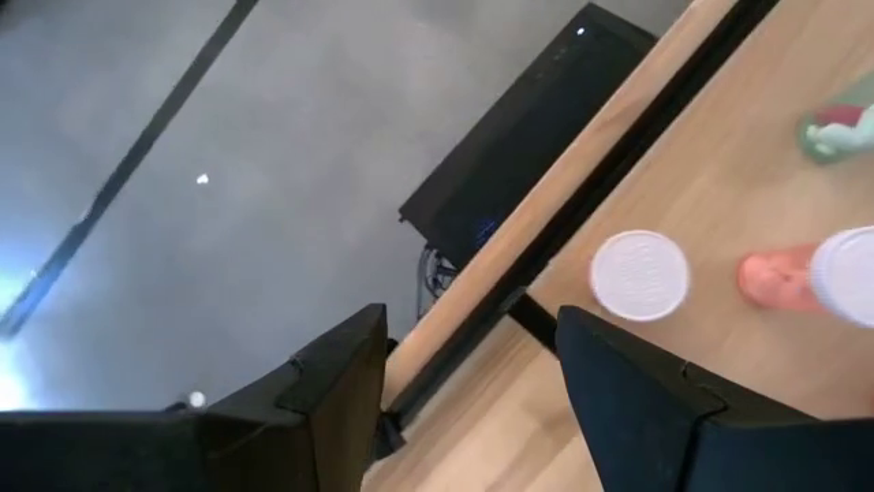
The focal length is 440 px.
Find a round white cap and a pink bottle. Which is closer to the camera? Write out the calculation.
Round white cap: pixel (841, 264), depth: about 11.2 cm
Pink bottle: pixel (784, 275), depth: about 15.2 cm
Compare the depths: 11.2 < 15.2
Closer: round white cap
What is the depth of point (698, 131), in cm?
17.6
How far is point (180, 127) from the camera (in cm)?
142.7
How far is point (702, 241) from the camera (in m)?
0.17
